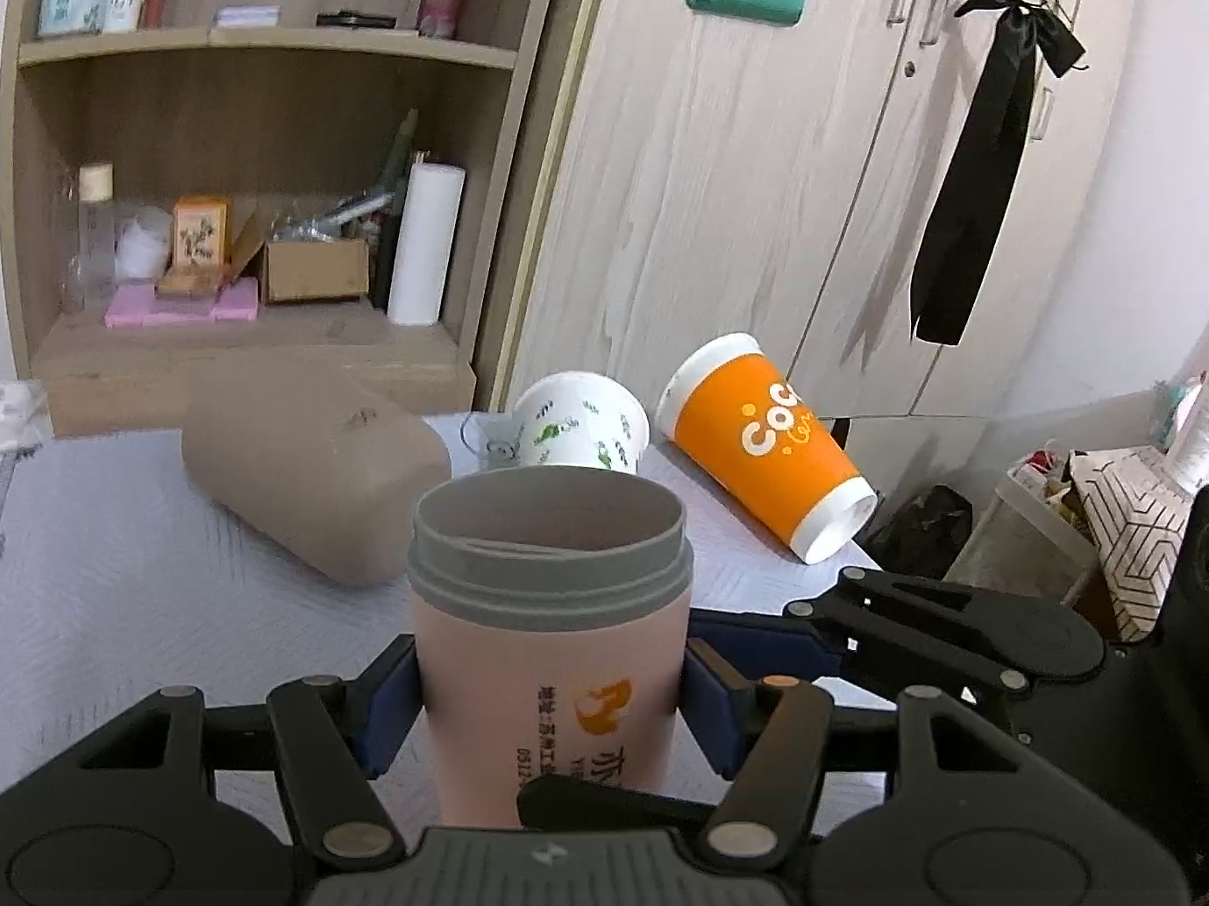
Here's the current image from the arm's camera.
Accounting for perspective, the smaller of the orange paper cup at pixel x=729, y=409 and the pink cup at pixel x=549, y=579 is the pink cup.
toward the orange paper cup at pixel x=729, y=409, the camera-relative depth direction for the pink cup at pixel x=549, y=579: farther
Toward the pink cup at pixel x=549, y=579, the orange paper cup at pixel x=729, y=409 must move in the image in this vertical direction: down.
